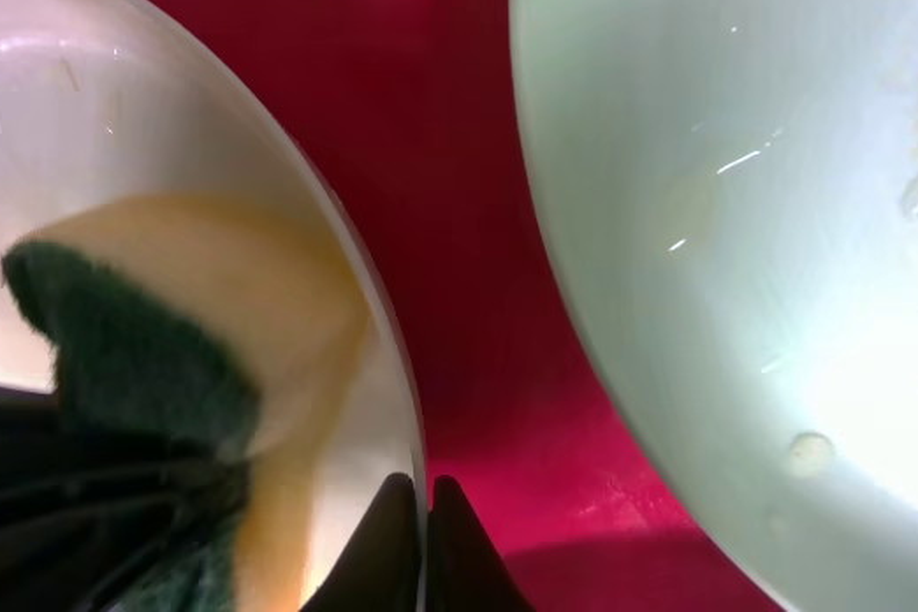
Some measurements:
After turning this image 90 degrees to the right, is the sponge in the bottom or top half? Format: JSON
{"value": "top"}
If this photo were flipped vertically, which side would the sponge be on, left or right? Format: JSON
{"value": "left"}
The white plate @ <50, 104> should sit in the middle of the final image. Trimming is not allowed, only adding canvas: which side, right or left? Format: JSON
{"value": "left"}
